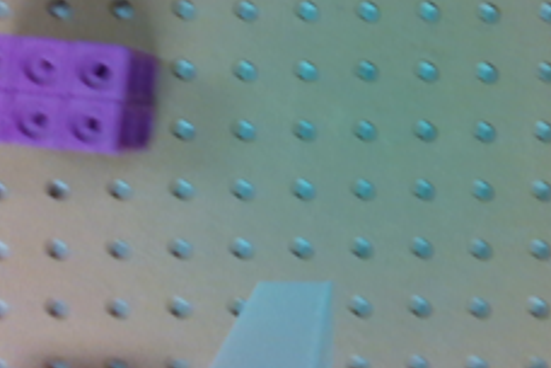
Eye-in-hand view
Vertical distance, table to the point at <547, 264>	0 mm
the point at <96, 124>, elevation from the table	31 mm
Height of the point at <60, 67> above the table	33 mm
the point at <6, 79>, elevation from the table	33 mm
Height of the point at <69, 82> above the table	33 mm
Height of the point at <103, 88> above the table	32 mm
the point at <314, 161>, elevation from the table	0 mm
